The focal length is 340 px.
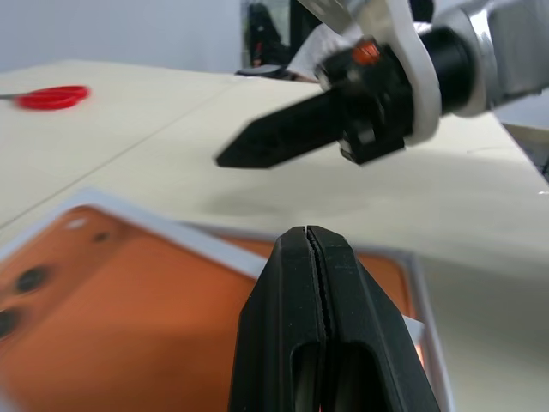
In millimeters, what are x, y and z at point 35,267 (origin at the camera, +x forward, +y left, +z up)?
(167, 119, -29)

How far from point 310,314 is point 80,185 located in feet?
0.91

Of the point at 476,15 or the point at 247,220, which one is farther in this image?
the point at 247,220

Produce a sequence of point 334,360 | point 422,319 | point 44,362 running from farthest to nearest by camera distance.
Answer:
point 422,319
point 44,362
point 334,360

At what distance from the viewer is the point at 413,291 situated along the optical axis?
0.616ft

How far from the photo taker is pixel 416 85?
0.16m

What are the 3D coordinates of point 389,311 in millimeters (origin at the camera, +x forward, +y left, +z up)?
(67, -23, -20)

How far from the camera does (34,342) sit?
14.0 cm

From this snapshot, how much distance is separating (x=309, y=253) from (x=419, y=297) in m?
0.14

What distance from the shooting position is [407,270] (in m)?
0.20

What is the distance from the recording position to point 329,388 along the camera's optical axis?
61mm

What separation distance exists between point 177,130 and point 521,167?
366 millimetres

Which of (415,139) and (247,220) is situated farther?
(247,220)

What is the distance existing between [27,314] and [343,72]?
18.8 centimetres

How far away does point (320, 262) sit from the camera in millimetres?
73

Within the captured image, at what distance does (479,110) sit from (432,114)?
0.04m

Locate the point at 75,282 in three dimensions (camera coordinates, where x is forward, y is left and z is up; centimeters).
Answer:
(16.1, 9.5, -3.5)

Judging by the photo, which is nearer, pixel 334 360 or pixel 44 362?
pixel 334 360

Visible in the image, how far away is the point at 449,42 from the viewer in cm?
16.7

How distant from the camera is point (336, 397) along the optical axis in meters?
0.06

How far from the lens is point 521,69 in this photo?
0.540 feet

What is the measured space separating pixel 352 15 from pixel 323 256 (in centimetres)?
16.3

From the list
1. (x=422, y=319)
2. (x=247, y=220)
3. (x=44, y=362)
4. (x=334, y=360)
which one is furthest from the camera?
(x=247, y=220)
